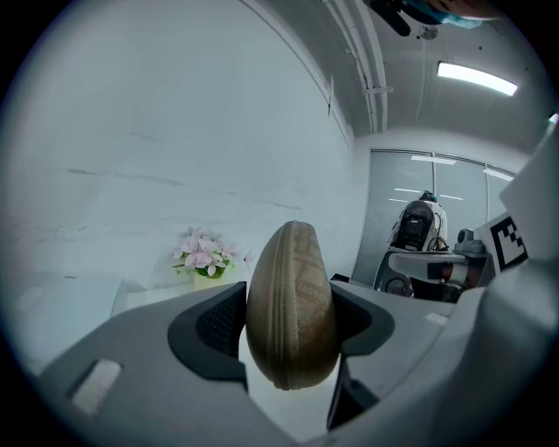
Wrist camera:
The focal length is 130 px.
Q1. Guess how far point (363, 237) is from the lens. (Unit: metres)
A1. 1.946 metres

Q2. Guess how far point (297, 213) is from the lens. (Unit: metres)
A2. 0.792 metres

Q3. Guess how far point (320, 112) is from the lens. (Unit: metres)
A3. 0.847 metres

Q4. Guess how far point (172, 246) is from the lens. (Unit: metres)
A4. 0.312 metres

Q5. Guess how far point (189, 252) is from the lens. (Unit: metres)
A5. 0.268 metres

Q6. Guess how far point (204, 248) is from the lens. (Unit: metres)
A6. 0.288 metres

